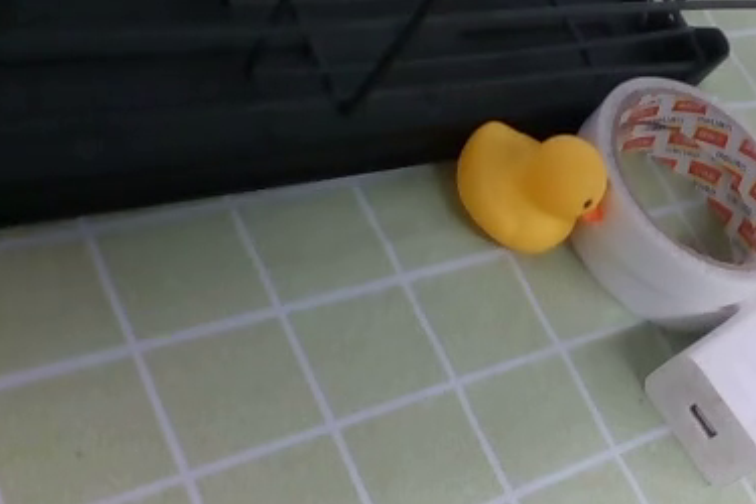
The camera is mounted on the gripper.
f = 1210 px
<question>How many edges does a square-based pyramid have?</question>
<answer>A square-based pyramid has eight edges.</answer>
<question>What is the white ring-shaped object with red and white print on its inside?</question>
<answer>It's a roll of tape.</answer>
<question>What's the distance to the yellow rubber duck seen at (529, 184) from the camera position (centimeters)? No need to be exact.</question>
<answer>43 cm</answer>
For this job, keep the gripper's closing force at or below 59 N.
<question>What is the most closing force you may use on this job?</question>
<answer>59 N</answer>
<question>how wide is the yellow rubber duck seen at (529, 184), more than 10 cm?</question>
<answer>Nope</answer>
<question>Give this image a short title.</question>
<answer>Toy duck beside a tape roll</answer>
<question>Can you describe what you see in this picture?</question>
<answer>A few small objects sit together on a pale green surface with a white grid pattern, next to a dark slatted item along the top.</answer>
